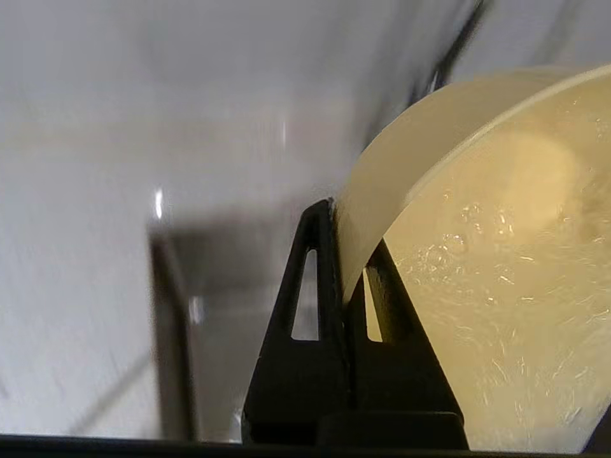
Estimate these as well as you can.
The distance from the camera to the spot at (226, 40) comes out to 39.0 centimetres.
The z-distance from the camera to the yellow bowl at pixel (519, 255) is 16.7 centimetres.
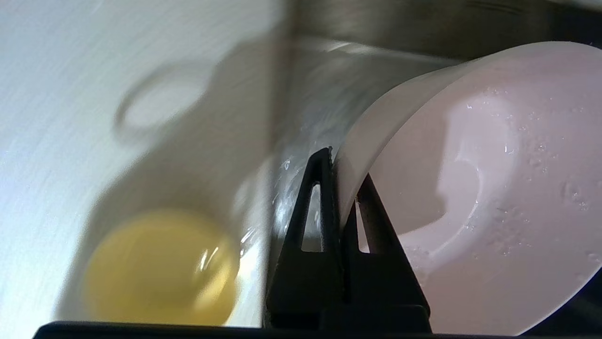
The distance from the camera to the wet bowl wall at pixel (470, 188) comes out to 16.2 centimetres.
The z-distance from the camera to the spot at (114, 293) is 27.6 centimetres.
